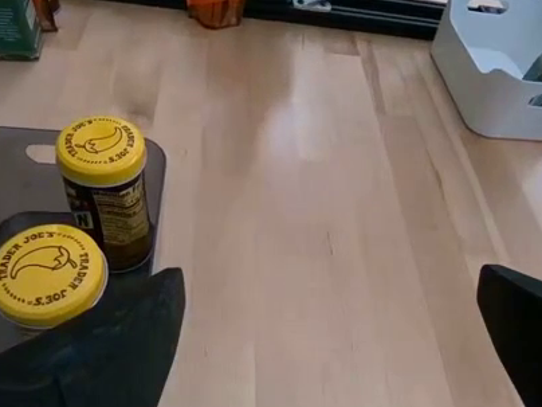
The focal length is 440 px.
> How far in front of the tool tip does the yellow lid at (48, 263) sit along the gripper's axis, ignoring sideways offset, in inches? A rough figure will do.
3in
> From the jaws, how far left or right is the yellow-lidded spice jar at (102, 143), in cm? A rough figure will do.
left by 11cm
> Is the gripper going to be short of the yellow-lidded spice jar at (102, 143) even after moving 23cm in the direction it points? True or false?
false
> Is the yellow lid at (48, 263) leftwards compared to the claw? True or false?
true
